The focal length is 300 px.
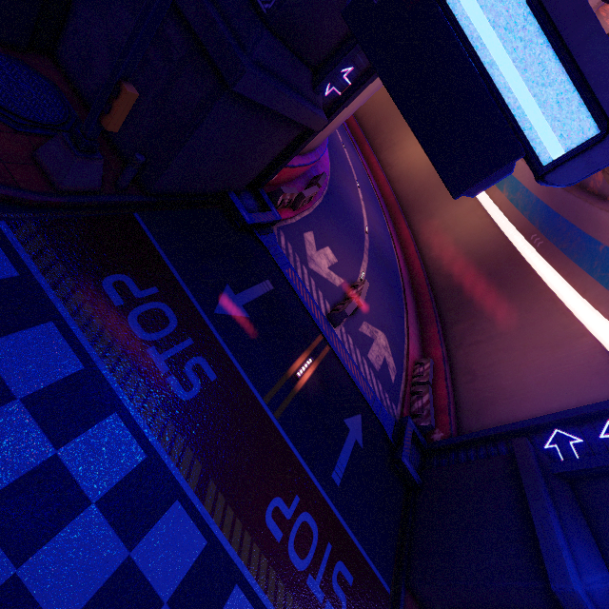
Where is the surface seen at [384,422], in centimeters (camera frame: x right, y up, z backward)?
(309, -455, -1170)

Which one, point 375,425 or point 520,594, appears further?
point 375,425

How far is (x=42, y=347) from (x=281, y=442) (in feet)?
17.2

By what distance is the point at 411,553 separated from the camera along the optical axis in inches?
350

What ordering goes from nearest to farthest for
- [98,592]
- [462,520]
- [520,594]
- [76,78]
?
[98,592], [520,594], [76,78], [462,520]

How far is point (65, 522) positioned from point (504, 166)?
276 inches

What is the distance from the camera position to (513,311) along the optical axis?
1791 cm

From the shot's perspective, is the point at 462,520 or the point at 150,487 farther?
the point at 462,520

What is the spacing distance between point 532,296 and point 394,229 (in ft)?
54.4

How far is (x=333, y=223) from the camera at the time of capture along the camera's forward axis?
60.4ft

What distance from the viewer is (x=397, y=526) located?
9430 millimetres

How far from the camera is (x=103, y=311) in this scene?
18.8ft

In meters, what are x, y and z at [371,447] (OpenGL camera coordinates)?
(2.28, -4.88, -10.37)

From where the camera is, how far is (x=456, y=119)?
11.0 ft

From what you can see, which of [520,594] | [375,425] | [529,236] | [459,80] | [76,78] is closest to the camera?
[459,80]

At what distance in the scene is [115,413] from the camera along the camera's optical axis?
5105 millimetres

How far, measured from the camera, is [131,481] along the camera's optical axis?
4.84 metres

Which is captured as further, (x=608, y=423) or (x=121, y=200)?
(x=608, y=423)

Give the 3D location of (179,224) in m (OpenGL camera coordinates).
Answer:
(-3.43, 2.20, -8.34)

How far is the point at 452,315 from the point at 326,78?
58.7 ft

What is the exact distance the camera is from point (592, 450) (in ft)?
29.2

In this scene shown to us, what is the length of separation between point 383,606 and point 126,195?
11768 millimetres

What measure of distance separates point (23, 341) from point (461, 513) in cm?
1151
